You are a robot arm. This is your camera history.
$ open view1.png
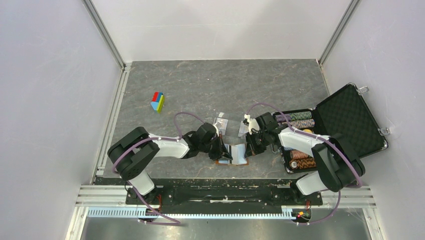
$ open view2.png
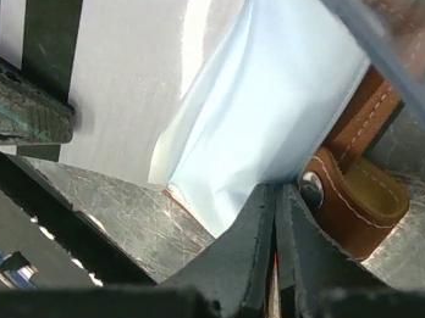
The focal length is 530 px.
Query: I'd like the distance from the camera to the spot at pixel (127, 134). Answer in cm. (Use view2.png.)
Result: 16.3 cm
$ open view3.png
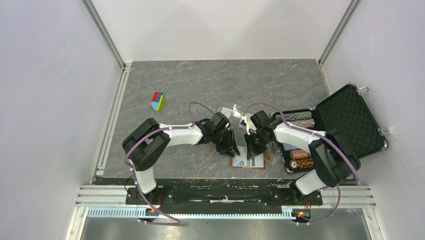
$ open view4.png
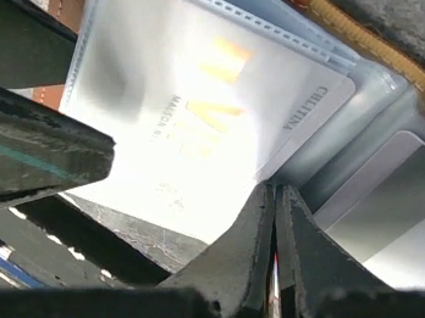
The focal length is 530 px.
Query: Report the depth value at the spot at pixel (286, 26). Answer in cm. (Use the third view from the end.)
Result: 11.6 cm
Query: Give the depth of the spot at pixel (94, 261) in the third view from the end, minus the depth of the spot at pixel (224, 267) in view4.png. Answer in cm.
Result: 16.6 cm
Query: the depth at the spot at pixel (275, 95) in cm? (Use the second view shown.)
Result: 12.8 cm
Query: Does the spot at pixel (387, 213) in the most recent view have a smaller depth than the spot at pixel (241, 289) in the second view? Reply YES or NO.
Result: NO
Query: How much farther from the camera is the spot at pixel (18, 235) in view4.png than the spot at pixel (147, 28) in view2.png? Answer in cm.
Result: 13.8 cm
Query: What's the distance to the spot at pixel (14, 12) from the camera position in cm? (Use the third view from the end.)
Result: 13.7 cm
